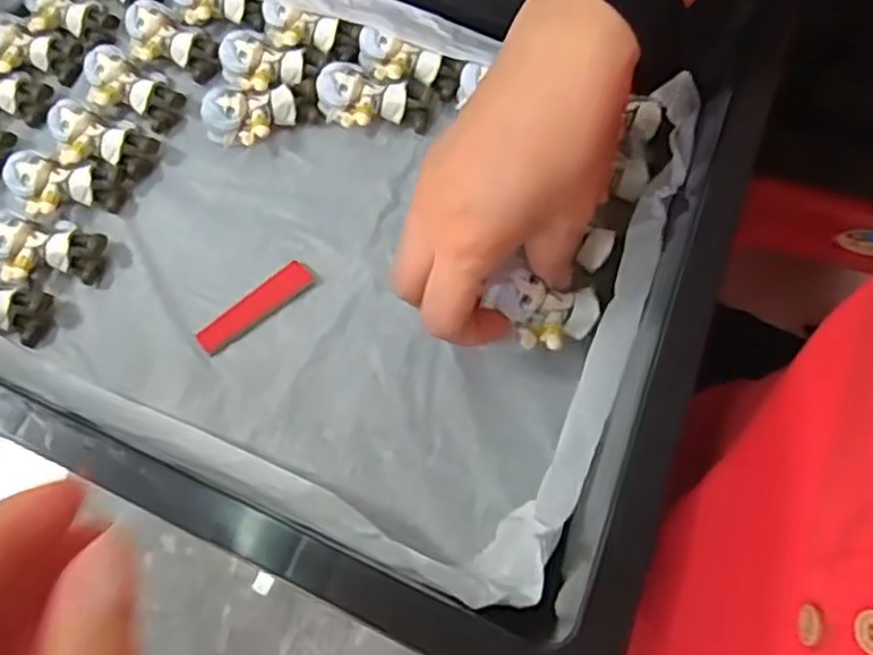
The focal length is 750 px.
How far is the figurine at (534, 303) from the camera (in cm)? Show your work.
Edge pixels: (483, 306), (601, 306)
Physical size ~ 5.2 cm
Size in the image = 601 - 483 = 118 px
Distance = focal length * physical size / size in the image = 750 * 5.2 / 118 = 33.1 cm
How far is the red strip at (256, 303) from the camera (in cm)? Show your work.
Edge pixels: (199, 348), (310, 268)
Physical size ~ 6.8 cm
Size in the image = sqrt((310 - 199)**2 + (348 - 268)**2) = 137 px
Distance = focal length * physical size / size in the image = 750 * 6.8 / 137 = 37.2 cm
